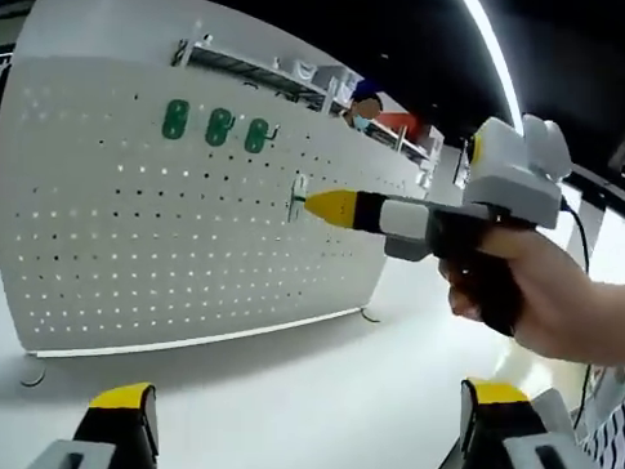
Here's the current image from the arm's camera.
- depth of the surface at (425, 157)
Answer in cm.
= 428.9
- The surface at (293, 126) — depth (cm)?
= 34.3
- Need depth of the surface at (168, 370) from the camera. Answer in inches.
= 11.9
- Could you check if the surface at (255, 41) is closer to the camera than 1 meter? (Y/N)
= N
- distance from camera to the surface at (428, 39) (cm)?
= 222.1
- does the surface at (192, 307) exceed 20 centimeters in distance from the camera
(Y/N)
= Y
